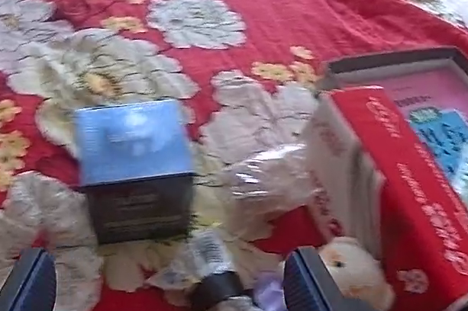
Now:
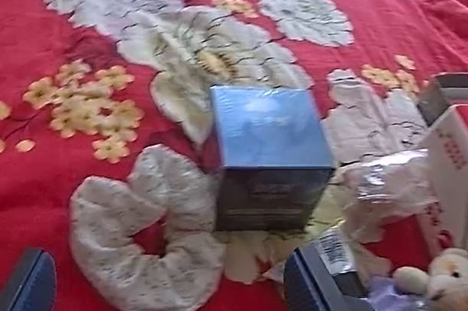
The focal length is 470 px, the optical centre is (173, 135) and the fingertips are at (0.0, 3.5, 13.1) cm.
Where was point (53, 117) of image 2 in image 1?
out of view
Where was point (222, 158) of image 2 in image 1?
[83, 177]
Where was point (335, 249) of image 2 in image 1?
[210, 251]
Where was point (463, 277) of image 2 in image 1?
[347, 266]
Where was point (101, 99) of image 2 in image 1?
out of view
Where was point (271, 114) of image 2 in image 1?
[132, 129]
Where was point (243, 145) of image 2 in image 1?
[104, 163]
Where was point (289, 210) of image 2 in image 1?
[170, 216]
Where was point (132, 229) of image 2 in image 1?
[13, 251]
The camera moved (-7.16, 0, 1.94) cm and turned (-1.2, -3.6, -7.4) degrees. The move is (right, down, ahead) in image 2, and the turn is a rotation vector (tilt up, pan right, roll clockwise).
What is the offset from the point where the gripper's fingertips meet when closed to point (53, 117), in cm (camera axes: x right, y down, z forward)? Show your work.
In image 1: out of view, so can't triangulate
Depth: about 34.6 cm
Right of the camera: about -9.0 cm
Down from the camera: about -1.4 cm
From the fingertips = (right, down, depth) - fingertips = (-9.0, -1.4, 34.6) - (0.0, 3.5, 13.1) = (-9.0, -4.9, 21.5) cm
Would the fingertips close on that exact spot? no
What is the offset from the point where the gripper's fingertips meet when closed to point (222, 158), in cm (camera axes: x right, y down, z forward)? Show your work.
In image 1: (83, 177)
Lens distortion: small
Corrected for the turn = (83, 177) rotated by (1.2, 3.6, 7.4) degrees = (109, 157)
Shift in x = 109 - 222 = -113 px
Pixels from centre = 109 - 173 = -64 px
Depth = (focal length * move right - pixels from centre * move ahead) / shift = (470 * (-7.16) - (-64) * 1.94) / (-113) = (-3365.2 - (-124.16)) / (-113) = -3241.04 / (-113) = 28.7 cm
Right of the camera = (x - centre x) * depth / focal length = (222 - 173) * 28.7 / 470 = 3.0 cm
Down from the camera = (y - centre y) * depth / focal length = (158 - 135) * 28.7 / 470 = 1.4 cm
From the fingertips = (right, down, depth) - fingertips = (3.0, 1.4, 28.7) - (0.0, 3.5, 13.1) = (3.0, -2.1, 15.6) cm
Would the fingertips close on that exact spot? no
